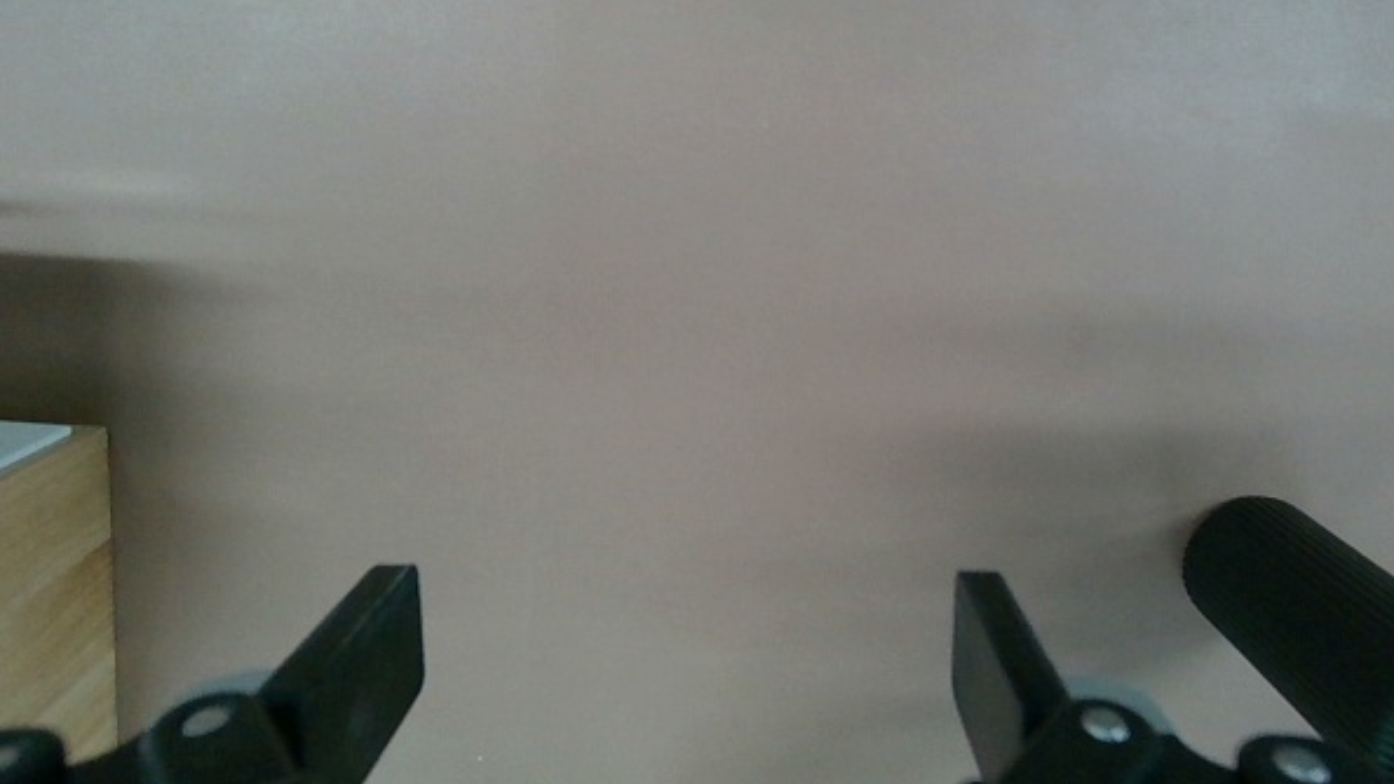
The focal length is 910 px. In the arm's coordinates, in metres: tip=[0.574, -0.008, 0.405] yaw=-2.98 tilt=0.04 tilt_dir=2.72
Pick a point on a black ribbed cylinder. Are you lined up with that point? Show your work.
Black ribbed cylinder: pixel (1385, 672)
Going straight down, the gripper lands at: (709, 266)
Offset right in the image ≈ 0.330 m
Offset up in the image ≈ -0.186 m
Image right, in the arm's axes = (cos(yaw), sin(yaw)) = (cos(-2.98), sin(-2.98)) = (-0.987, -0.161)
Image up, in the arm's axes = (-sin(yaw), cos(yaw)) = (0.161, -0.987)
Move = offset right × image right + offset up × image up = 0.330 × (-0.987, -0.161) + (-0.186) × (0.161, -0.987) = (-0.356, 0.130) m
Goal = tip + move = (0.574, -0.008) + (-0.356, 0.130) = (0.218, 0.122) m
Length of the move = √((-0.356)² + 0.130²) = 0.379 m
Lined up (within 0.02 m)? 0.379 ≥ 0.02, so no
